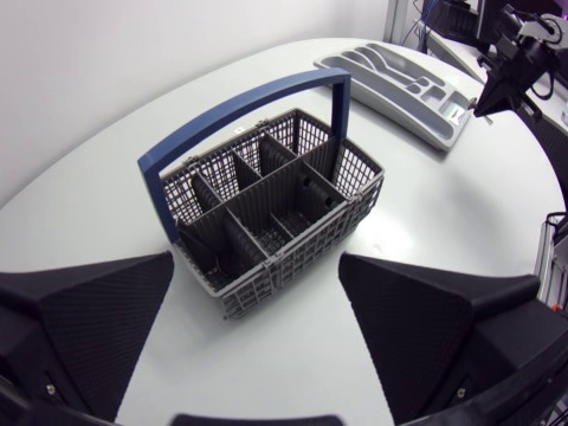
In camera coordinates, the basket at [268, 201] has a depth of 0.297 m.
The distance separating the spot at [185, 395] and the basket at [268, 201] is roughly 0.251 m.
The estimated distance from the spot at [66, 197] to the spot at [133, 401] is 0.391 m.
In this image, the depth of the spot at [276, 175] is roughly 0.275 m.
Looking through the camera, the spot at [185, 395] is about 0.243 m away.
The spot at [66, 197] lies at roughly 0.392 m from the camera.
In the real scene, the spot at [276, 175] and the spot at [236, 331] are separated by 0.187 m, point to point.
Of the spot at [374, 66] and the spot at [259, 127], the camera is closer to the spot at [259, 127].
